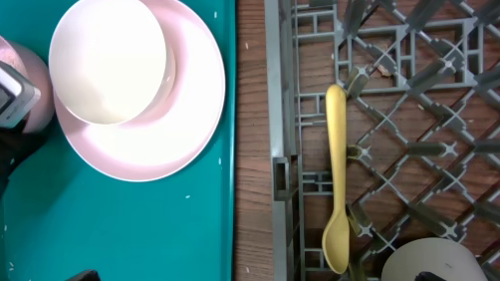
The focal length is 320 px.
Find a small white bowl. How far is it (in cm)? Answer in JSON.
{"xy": [112, 58], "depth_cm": 33.8}
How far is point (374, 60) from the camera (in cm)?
28.1
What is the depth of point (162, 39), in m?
0.31
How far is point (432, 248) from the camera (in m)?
0.24
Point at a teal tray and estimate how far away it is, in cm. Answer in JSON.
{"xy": [76, 221], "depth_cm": 36.5}
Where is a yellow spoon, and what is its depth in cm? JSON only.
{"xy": [335, 241], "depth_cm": 26.0}
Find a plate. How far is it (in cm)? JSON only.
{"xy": [137, 150], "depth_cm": 34.1}
